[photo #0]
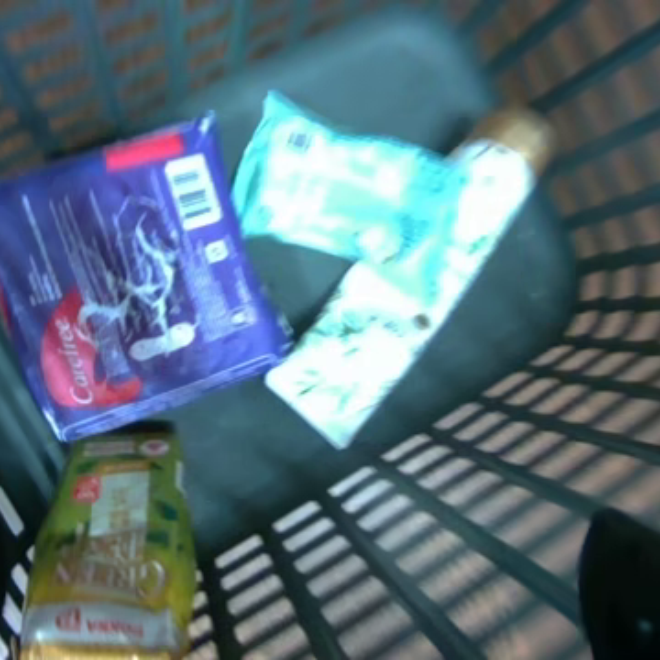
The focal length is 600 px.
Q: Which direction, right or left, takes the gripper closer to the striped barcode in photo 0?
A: left
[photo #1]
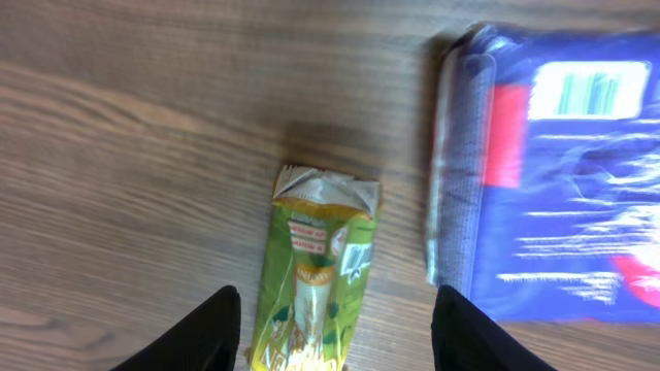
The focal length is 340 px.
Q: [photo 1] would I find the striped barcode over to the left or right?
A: right
